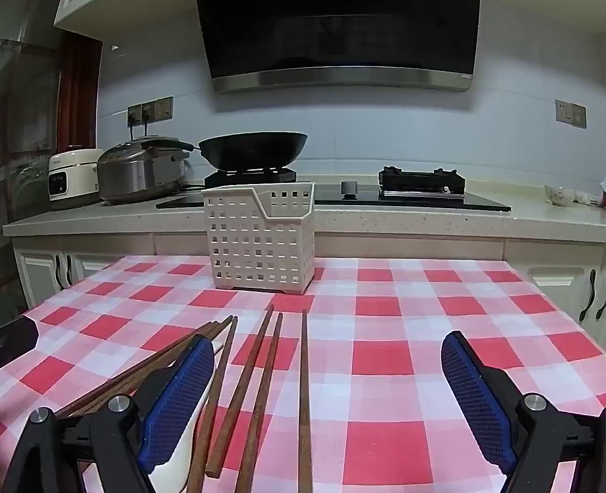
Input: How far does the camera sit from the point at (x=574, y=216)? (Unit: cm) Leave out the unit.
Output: 54.6
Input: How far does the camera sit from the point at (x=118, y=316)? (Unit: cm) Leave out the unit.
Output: 37.3
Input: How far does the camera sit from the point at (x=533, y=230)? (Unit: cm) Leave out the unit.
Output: 48.4
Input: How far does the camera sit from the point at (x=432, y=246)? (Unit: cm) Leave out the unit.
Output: 54.7
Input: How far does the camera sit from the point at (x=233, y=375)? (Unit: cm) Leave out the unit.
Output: 26.3
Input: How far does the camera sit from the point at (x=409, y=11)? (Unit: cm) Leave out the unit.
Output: 73.4
